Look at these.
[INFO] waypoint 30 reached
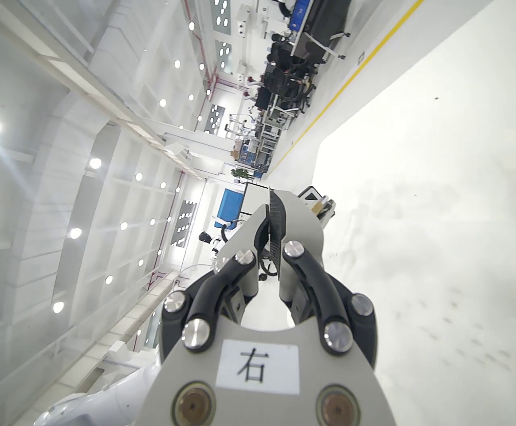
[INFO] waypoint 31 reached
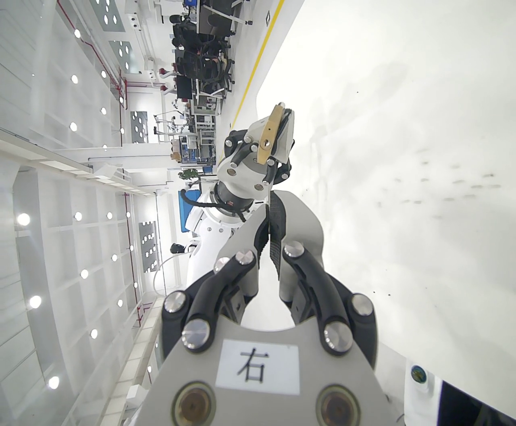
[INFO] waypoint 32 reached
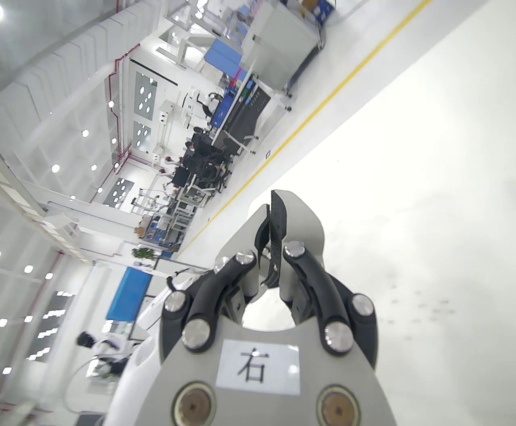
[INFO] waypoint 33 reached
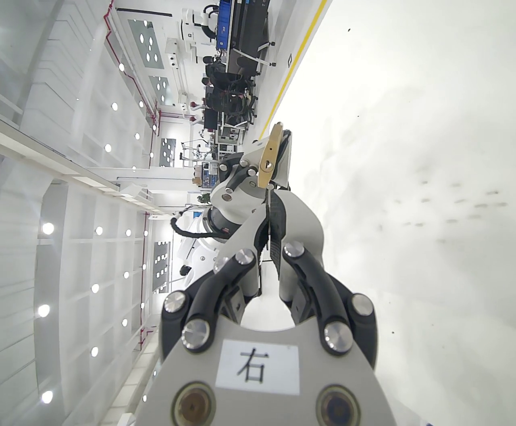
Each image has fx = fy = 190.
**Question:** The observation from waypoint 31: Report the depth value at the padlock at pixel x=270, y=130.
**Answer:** 0.6 feet.

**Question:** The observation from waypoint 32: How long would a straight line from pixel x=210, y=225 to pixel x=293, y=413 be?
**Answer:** Looks like 14.1 feet.

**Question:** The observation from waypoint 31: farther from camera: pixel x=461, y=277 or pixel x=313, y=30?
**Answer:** That would be pixel x=313, y=30.

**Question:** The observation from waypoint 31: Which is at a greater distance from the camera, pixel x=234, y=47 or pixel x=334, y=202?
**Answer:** Farther: pixel x=234, y=47

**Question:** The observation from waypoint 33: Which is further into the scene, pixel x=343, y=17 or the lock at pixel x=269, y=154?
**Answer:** Pixel x=343, y=17, it's more distant.

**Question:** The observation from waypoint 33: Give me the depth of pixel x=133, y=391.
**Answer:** I'd estimate 12.9 feet.

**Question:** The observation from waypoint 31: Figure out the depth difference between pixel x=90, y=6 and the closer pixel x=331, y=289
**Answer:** Roughly 11.3 feet farther from the camera.

